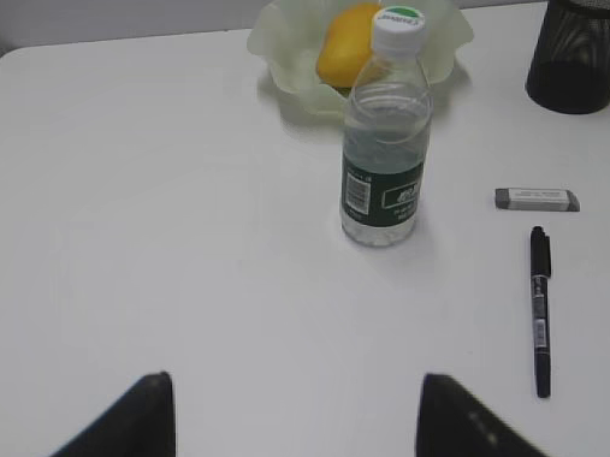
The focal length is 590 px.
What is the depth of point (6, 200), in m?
0.516
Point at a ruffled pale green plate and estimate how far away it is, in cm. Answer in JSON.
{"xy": [286, 35], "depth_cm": 61.1}
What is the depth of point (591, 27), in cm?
48.5
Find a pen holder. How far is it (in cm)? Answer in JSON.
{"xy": [588, 33], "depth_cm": 48.9}
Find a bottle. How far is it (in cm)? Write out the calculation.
Pixel: (389, 111)
Endpoints: (346, 123), (428, 129)
Size in pixels = sqrt((428 - 346)^2 + (129 - 123)^2) = 82 px
True size: about 5.3 cm
Depth = focal length * true size / size in pixels = 590 * 5.3 / 82 = 38.1 cm
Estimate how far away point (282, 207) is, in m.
0.491
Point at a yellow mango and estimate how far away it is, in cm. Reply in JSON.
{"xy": [345, 51], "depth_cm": 55.5}
